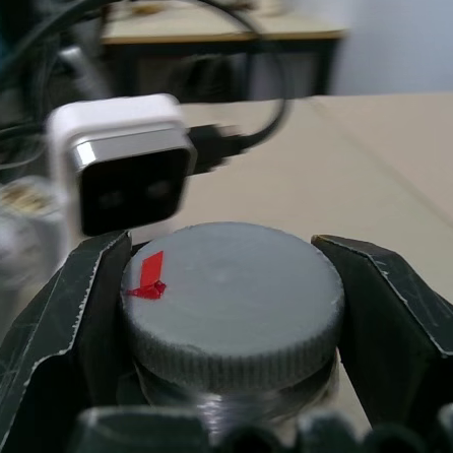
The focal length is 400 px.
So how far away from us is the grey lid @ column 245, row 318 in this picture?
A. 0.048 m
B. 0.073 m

B

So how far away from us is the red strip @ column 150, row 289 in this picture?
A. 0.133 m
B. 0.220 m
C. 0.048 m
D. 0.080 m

D

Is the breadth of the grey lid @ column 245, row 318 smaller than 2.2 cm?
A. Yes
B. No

B

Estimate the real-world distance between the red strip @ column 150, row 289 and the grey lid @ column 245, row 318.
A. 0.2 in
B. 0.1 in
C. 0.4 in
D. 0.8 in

D

